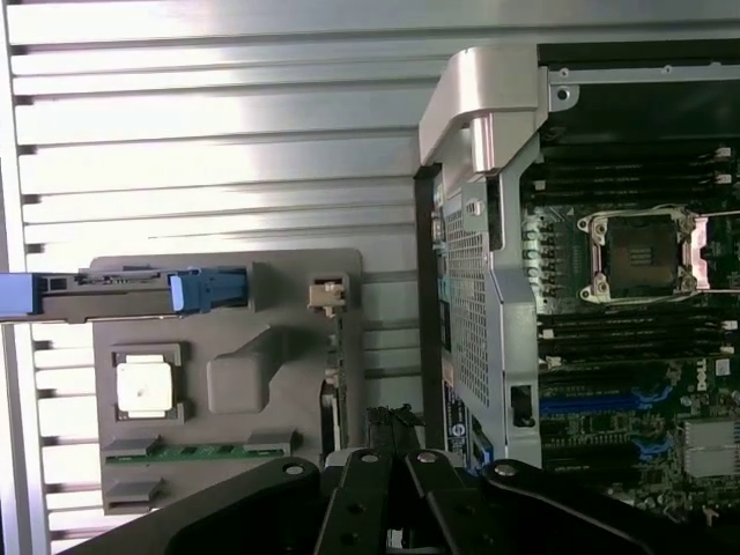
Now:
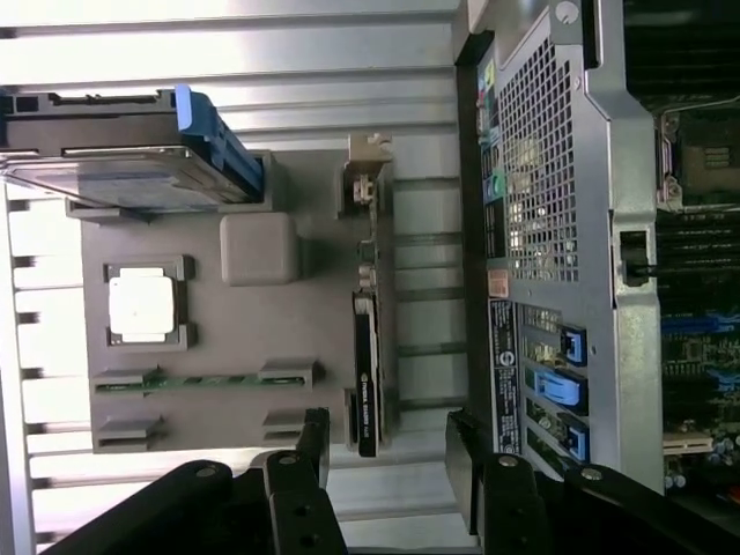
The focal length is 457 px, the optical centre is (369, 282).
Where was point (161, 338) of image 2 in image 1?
[161, 414]
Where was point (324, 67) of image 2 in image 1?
[301, 176]
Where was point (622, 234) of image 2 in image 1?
[512, 388]
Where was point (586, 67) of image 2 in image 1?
[492, 249]
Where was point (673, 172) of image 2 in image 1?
[602, 270]
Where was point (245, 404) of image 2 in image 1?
[234, 467]
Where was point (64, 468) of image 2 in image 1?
[78, 522]
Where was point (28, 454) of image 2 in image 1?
[47, 510]
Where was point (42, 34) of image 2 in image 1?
[58, 149]
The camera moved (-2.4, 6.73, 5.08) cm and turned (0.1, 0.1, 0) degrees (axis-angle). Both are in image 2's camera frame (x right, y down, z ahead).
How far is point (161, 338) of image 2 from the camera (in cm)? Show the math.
In image 1: (161, 414)
Lens distortion: small
With the camera's turn undone = (161, 414) rotated by (-0.1, -0.1, 0) degrees = (160, 415)
Parallax in y = 415 - 338 = 77 px
Pixels from centre = 415 - 282 = 133 px
Depth = (focal length · move down - pixels from centre · move ahead) / parallax = (457 · 6.73 - 133 · 5.08) / 77 = (3075.61 - 675.64) / 77 = 2399.97 / 77 = 31.2 cm
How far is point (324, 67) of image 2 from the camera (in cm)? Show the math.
In image 1: (301, 176)
Lens distortion: small
With the camera's turn undone = (301, 176) rotated by (-0.1, -0.1, 0) degrees = (300, 177)
Parallax in y = 177 - 67 = 110 px
Pixels from centre = 177 - 282 = -105 px
Depth = (focal length · move down - pixels from centre · move ahead) / parallax = (457 · 6.73 - (-105) · 5.08) / 110 = (3075.61 - (-533.4)) / 110 = 3609.01 / 110 = 32.8 cm
